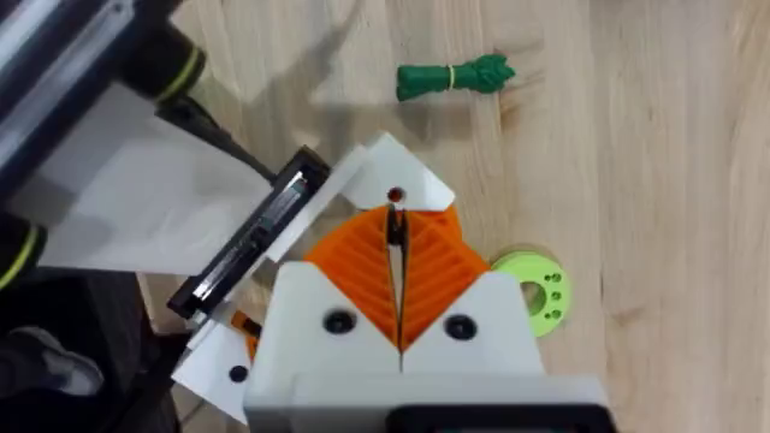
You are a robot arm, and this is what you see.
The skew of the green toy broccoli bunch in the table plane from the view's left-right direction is 8 deg.
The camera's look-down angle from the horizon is 76 deg.
